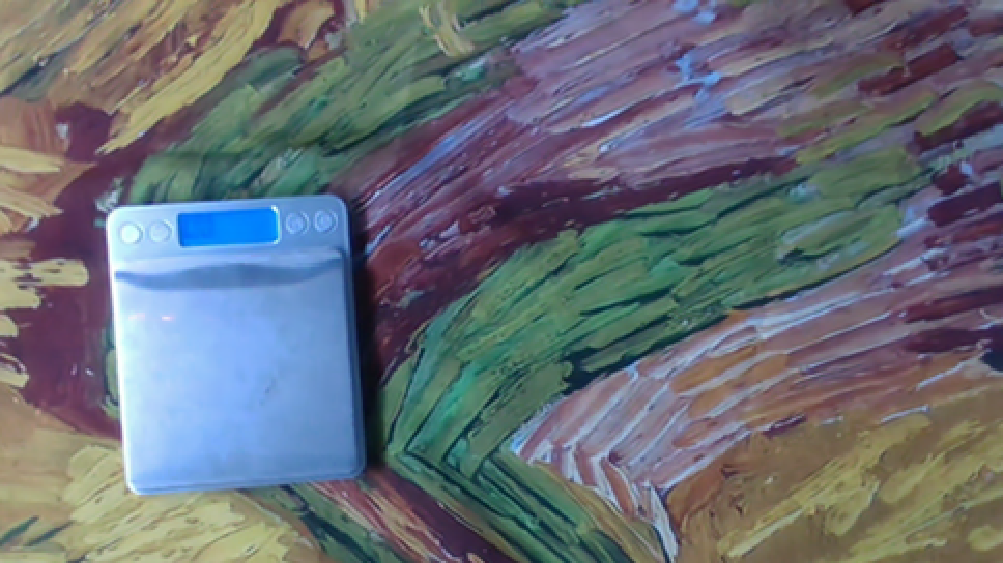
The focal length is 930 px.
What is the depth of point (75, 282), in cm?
40.4
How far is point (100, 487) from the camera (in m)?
0.41
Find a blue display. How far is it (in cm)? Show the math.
Pixel: (245, 226)
Edges: (178, 231), (275, 225)
Span in pixels = √((275 - 178)² + (231 - 225)²) = 97 px
Physical span ≈ 4.1 cm
Depth = focal length × physical span / span in pixels = 930 × 4.1 / 97 = 39.3 cm
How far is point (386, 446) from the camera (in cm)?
40.7
